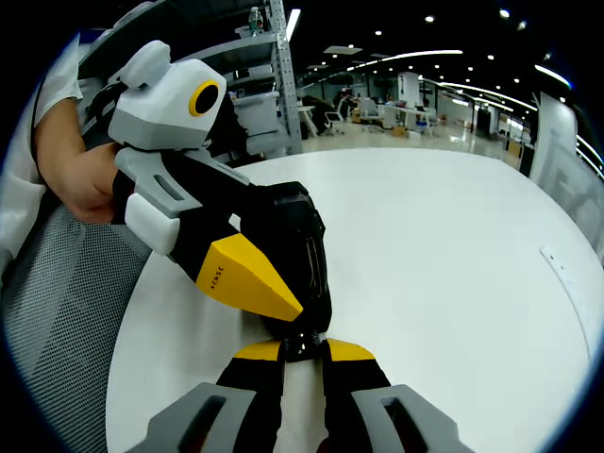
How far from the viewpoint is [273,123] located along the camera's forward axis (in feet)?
3.476

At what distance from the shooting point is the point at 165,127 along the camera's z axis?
0.248ft

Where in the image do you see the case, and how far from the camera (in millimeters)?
[297,249], 112 millimeters

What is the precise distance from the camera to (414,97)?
378.7 centimetres

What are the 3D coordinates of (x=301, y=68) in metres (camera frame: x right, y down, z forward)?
(-0.106, -4.909, 4.195)

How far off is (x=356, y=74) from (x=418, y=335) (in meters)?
6.611

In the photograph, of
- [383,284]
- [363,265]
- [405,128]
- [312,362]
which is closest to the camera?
[312,362]

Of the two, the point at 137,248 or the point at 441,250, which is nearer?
the point at 441,250

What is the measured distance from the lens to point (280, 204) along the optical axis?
0.120 m

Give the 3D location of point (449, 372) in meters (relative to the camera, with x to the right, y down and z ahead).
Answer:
(0.099, 0.091, 0.087)

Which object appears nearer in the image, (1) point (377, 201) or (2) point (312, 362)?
(2) point (312, 362)

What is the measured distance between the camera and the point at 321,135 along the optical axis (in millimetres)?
3862

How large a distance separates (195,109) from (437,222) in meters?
0.272

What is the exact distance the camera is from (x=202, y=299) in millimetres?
167

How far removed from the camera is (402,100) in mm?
3883

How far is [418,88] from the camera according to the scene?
3575mm

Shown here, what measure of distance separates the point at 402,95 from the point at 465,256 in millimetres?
5970

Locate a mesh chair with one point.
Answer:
[57,312]

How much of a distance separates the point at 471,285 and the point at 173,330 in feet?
0.909
